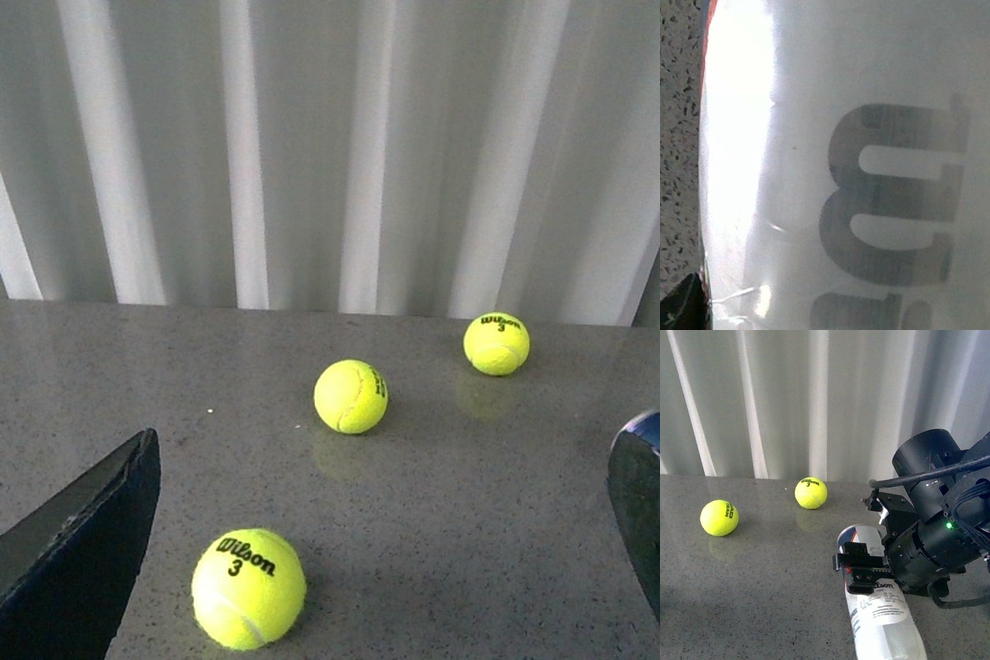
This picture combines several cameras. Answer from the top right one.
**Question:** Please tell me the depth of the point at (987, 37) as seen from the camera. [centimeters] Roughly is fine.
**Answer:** Roughly 7 cm.

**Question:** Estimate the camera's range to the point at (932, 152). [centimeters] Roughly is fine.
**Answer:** 7 cm, roughly.

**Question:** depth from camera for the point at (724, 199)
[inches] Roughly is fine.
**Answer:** Close to 3 in.

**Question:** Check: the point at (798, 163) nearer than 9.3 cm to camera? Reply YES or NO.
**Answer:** YES

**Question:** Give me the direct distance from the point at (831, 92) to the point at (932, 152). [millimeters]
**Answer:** 17 mm or so.

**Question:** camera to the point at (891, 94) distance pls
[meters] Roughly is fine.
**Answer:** Its depth is about 0.07 m.

